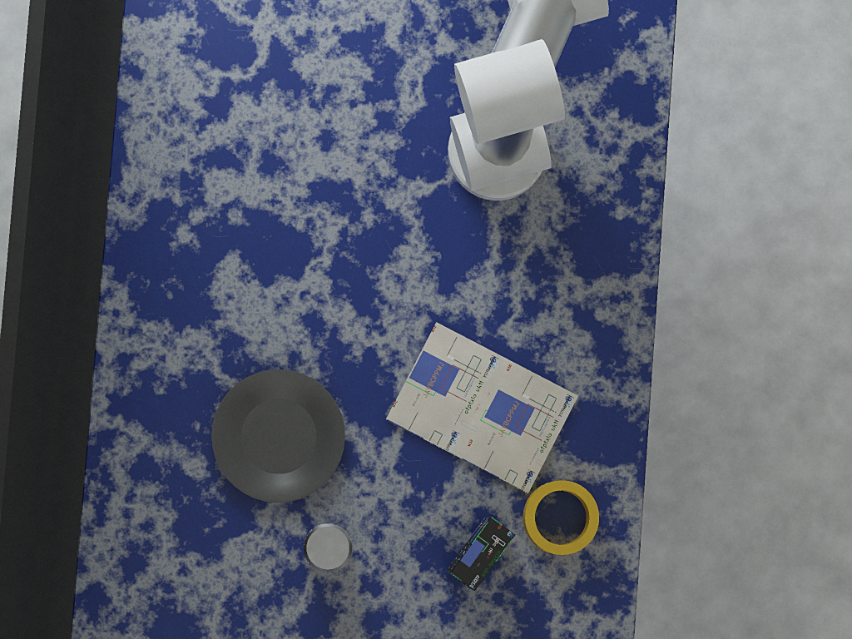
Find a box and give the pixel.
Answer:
(480, 552)

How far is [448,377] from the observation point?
3.723 meters

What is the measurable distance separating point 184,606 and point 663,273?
112.4cm

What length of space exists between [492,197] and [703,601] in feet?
3.188

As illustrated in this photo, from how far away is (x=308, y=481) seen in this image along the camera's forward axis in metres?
3.701

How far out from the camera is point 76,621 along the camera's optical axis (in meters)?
3.691

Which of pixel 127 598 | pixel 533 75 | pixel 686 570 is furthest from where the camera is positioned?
pixel 686 570

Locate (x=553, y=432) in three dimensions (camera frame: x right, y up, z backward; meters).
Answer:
(0.180, -0.159, -3.721)

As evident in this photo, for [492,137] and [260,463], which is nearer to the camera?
[492,137]

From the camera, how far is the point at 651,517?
14.340 feet

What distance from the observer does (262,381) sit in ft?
12.166

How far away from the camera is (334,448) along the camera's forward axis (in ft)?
12.152

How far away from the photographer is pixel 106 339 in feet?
12.215

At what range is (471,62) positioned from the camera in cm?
334.0

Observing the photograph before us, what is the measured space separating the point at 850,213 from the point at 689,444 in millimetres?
473

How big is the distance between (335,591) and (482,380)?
0.360 m

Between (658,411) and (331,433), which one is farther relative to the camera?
(658,411)

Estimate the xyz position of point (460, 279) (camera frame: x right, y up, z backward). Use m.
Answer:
(0.049, 0.057, -3.745)

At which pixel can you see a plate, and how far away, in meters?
(278, 436), 3.715 meters
